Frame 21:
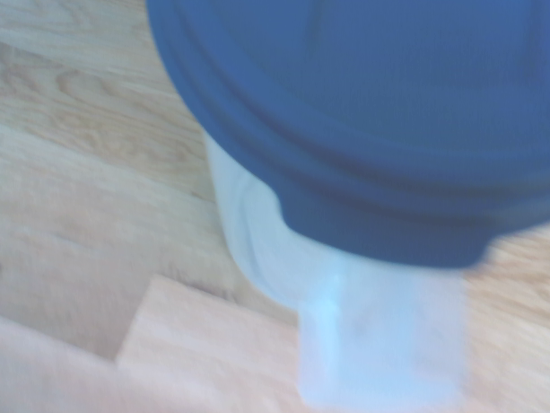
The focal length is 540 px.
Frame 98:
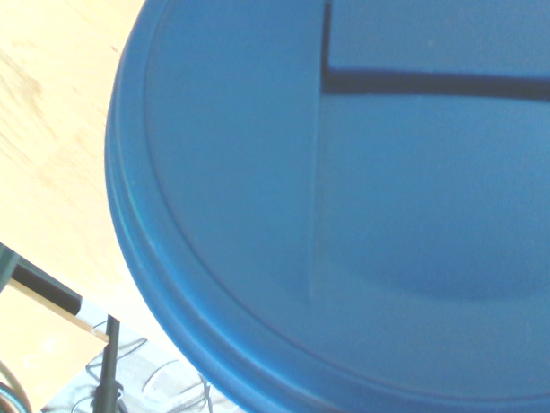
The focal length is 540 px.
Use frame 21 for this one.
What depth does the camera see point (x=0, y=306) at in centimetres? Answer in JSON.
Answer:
{"value_cm": 29.6}
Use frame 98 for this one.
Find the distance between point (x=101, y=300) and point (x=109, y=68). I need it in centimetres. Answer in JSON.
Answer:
{"value_cm": 18.1}
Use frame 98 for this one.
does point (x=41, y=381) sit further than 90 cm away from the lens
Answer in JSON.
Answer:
{"value": false}
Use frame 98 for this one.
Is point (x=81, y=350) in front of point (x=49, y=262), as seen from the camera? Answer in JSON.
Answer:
{"value": false}
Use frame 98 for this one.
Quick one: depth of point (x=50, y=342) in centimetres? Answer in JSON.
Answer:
{"value_cm": 59.3}
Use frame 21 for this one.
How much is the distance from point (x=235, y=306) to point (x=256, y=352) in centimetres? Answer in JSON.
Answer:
{"value_cm": 2.7}
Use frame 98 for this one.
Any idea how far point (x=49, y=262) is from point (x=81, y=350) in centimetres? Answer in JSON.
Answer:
{"value_cm": 24.9}
